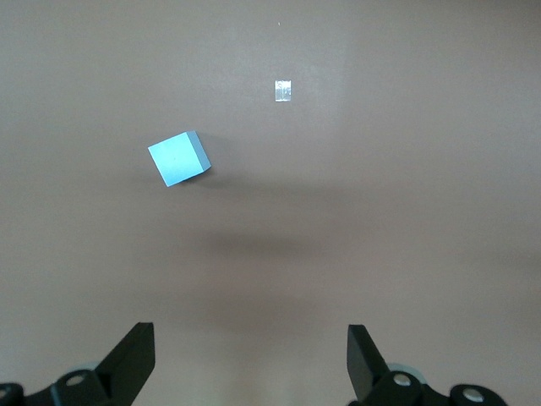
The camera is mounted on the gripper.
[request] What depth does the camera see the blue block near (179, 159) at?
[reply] 46.8cm
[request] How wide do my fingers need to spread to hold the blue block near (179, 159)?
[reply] 7.3cm
